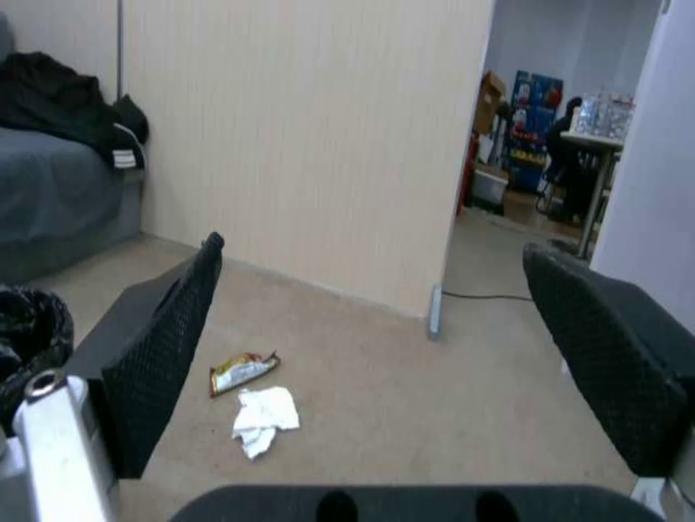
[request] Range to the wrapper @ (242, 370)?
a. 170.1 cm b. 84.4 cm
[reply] b.
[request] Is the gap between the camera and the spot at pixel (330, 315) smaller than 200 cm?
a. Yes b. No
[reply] a.
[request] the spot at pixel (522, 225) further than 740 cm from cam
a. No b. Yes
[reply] a.
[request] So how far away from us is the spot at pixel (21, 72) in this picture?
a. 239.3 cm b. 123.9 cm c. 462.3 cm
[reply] b.
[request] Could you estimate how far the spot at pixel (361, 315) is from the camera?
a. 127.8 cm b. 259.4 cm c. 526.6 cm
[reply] a.
